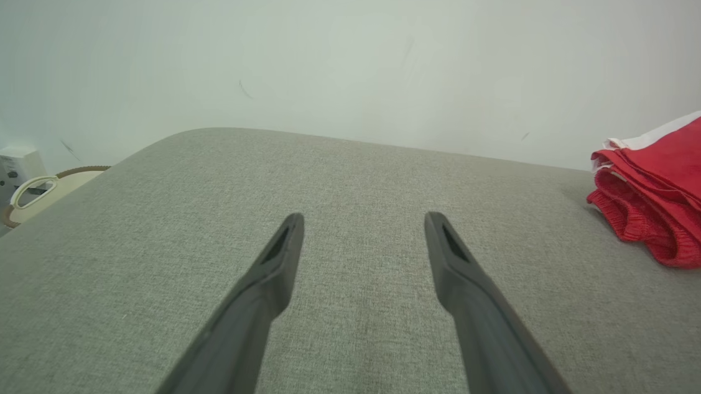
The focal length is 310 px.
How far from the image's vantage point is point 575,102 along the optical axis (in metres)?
0.513

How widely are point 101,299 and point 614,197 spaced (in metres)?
0.405

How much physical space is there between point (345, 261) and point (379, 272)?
0.025m

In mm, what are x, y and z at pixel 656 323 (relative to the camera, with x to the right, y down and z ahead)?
(207, 86, 188)

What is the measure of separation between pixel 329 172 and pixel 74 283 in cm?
21.9

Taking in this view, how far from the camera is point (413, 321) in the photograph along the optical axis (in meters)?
0.182

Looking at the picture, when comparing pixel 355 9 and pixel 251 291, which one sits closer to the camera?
pixel 251 291

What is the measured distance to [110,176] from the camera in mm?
318

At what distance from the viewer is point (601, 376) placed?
0.525 feet

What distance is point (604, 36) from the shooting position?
1.497 feet

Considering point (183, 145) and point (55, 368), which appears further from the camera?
point (183, 145)

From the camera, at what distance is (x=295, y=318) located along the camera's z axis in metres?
0.180

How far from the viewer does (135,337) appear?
0.549ft

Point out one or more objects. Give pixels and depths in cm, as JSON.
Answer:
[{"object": "garment", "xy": [686, 187], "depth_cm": 21.4}]

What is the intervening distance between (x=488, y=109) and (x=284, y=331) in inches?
20.36

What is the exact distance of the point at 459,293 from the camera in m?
0.074

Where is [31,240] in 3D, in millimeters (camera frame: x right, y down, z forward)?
(-249, 34, 230)

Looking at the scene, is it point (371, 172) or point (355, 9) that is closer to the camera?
point (371, 172)
